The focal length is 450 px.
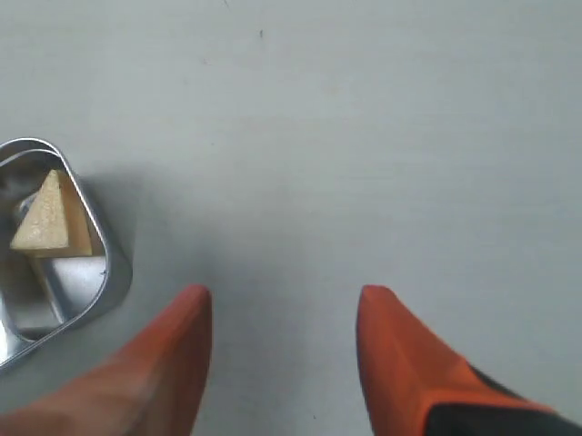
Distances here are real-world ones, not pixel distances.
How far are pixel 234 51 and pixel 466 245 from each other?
26.5 centimetres

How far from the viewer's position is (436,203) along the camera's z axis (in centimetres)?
35.8

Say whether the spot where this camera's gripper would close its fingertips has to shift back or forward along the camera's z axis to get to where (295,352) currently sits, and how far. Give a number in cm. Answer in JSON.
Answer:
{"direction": "forward", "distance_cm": 21.6}

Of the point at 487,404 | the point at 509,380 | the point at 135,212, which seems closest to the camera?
the point at 487,404

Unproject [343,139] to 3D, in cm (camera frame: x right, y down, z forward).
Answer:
(4.6, -5.0, 38.2)

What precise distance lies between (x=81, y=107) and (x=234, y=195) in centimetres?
17.2

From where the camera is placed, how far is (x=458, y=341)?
328mm

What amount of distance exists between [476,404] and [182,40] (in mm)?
423

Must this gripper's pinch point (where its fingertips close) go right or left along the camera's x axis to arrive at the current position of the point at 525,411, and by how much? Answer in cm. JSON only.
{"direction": "right", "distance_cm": 3.5}

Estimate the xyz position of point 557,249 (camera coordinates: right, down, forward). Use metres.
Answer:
(0.201, 0.038, 0.339)

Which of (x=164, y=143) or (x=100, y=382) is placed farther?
(x=164, y=143)

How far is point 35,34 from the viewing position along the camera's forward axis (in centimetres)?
44.7

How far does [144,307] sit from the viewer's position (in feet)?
1.174

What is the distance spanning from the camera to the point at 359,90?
39.4 cm

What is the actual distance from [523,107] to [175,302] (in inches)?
14.32

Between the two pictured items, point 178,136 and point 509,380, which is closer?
point 509,380

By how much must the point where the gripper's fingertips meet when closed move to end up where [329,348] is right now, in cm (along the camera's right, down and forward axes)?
(3.0, 8.0, 21.4)

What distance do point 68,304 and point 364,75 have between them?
31.4 centimetres

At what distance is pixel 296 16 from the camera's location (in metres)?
0.422

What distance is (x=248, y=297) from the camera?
1.153ft

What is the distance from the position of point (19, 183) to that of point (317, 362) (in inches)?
10.86

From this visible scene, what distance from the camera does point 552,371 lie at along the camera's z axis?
31.6 centimetres

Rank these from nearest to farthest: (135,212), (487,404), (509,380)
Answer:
(487,404), (509,380), (135,212)

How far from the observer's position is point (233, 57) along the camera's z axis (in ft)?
1.366

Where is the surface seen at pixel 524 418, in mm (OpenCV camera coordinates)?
(33, 31, 64)

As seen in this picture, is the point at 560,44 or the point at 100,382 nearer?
the point at 100,382

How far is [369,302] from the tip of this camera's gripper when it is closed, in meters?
0.025
